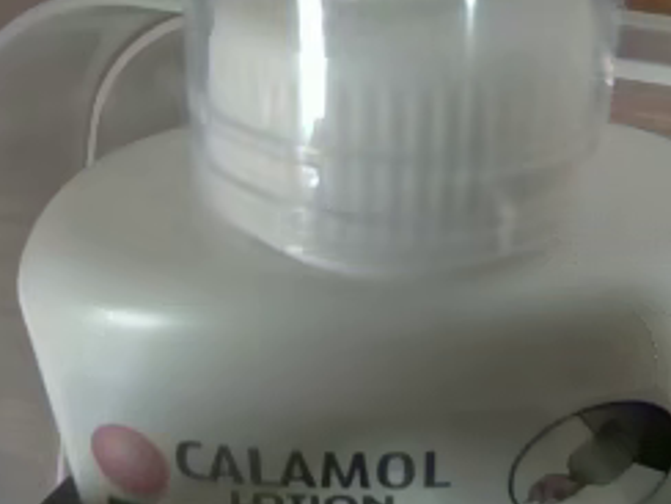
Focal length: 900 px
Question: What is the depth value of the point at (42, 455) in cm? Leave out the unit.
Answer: 21.9

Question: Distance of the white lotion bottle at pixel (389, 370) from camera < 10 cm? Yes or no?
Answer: Yes

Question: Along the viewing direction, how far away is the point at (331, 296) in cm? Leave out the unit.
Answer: 6.5

